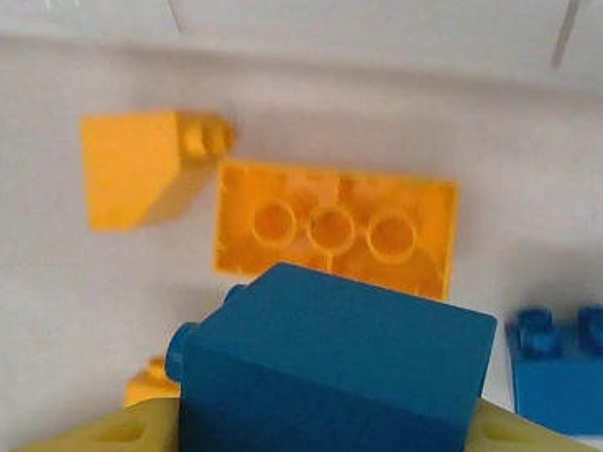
**If you stretched a string from the small blue brick @ (582, 368) straight to the orange wedge @ (143, 166), how long would it be (centimeters)? Digits only.**
11.9

**Please report the distance between the lens and the long orange brick @ (336, 229). I need it in centimeters. Digits only.**
17.3

**Where along the depth axis is the small blue brick @ (582, 368), counting from the camera (centimeters)? Digits only.**
15.1

**How much farther away does the orange wedge @ (143, 166) sit than the containers @ (357, 15) (centimeters)? Digits only.**
2.7

